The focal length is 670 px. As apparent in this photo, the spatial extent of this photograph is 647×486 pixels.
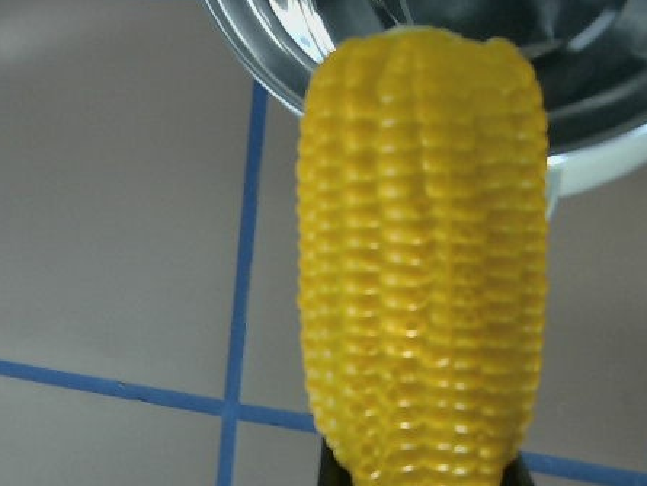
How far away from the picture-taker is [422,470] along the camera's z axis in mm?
123

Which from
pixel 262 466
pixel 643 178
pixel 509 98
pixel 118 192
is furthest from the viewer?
pixel 118 192

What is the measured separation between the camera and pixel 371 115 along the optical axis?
0.395 feet

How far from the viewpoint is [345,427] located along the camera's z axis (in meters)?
0.128

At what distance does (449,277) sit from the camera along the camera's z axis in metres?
0.119

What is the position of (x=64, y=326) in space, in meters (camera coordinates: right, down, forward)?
(-0.160, 0.052, 0.430)

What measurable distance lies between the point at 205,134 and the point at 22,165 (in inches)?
5.01

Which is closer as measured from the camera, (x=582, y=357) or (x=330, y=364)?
(x=330, y=364)

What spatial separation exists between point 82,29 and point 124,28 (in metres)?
0.029

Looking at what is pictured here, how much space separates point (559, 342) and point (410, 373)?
0.250m

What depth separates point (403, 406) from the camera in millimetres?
121

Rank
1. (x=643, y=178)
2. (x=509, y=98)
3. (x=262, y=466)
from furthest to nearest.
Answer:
(x=262, y=466), (x=643, y=178), (x=509, y=98)

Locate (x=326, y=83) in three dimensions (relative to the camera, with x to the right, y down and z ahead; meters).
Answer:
(0.001, -0.030, 0.126)

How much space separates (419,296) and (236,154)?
29.2 cm

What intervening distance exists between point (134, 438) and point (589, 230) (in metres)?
0.291

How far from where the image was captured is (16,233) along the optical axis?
439 mm

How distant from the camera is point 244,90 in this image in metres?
0.396

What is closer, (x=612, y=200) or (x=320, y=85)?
(x=320, y=85)

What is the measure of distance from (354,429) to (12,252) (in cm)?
37.5

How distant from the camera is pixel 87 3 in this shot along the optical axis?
1.392 ft

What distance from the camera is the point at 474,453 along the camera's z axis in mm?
124

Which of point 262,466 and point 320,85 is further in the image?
point 262,466

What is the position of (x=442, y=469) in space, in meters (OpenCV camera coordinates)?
(0.022, 0.041, 0.123)
